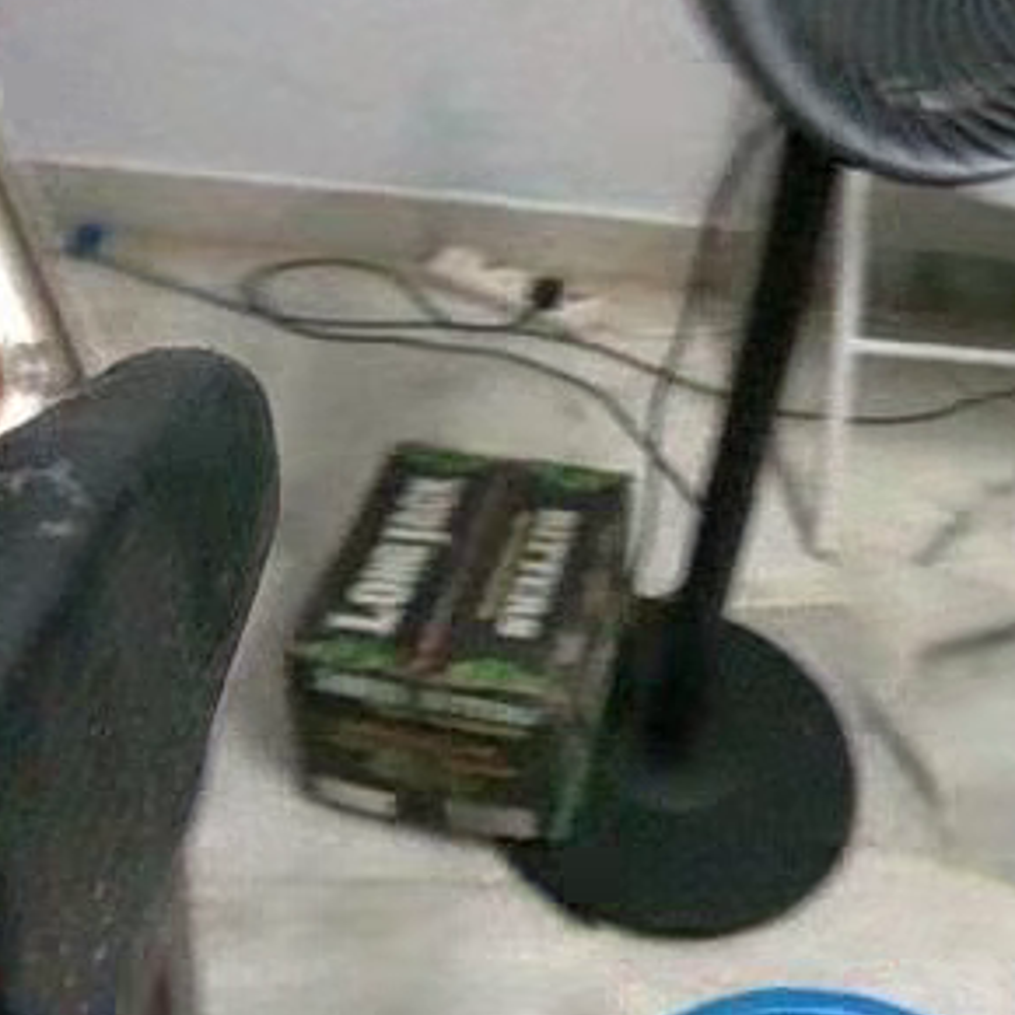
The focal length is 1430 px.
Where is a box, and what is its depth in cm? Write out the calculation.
Pixel: (453, 649)
Edge pixels: (421, 820), (490, 459)
Size in pixels = √((490 - 421)² + (820 - 459)²) = 368 px
Physical size ≈ 25.1 cm
Depth = focal length × physical size / size in pixels = 1430 × 25.1 / 368 = 97.5 cm
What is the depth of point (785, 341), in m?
0.833
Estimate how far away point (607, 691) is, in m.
1.005
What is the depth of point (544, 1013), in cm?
86.9
